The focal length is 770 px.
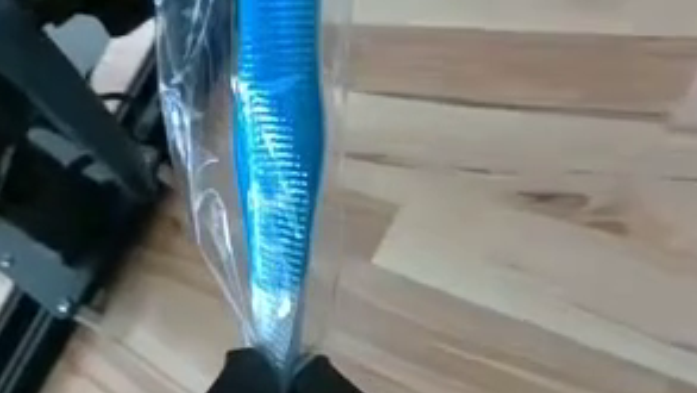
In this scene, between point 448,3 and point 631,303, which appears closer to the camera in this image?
point 631,303

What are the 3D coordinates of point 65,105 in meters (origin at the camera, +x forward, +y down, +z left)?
(0.182, -0.022, 0.069)

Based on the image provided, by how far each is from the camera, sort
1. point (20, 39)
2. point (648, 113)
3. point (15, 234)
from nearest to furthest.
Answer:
1. point (20, 39)
2. point (648, 113)
3. point (15, 234)

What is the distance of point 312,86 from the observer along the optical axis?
9.6cm

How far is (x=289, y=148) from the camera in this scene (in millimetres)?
97

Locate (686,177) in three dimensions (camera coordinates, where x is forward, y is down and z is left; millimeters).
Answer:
(312, -6, -124)

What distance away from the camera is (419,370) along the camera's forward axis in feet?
1.096

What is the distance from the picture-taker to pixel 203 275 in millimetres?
450

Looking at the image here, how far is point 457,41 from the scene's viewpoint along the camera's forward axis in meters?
0.421

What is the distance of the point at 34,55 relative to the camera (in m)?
0.183

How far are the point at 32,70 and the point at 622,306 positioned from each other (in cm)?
22.4

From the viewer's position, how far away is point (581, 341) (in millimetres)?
301

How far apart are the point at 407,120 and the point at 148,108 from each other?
21.0 cm

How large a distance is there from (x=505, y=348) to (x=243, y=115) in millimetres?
242

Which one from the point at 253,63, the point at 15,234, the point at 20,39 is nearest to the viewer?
the point at 253,63

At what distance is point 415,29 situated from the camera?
1.459ft

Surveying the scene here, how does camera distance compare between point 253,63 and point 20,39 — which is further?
point 20,39

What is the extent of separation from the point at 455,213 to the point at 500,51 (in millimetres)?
89

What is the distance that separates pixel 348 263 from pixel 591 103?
0.427ft

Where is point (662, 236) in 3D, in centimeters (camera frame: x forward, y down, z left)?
(30.5, 1.6, -11.4)

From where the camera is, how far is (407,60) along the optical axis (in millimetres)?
436

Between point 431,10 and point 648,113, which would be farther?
point 431,10

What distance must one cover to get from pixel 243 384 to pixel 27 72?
0.124 meters
